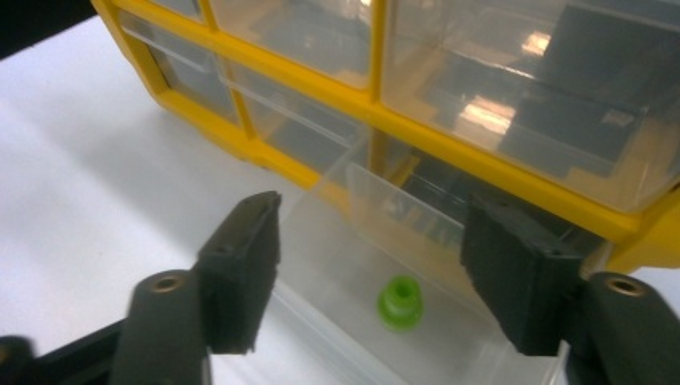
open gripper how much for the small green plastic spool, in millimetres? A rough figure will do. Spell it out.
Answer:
twenty-five millimetres
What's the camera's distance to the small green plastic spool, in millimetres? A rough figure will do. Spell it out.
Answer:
one hundred seventy-eight millimetres
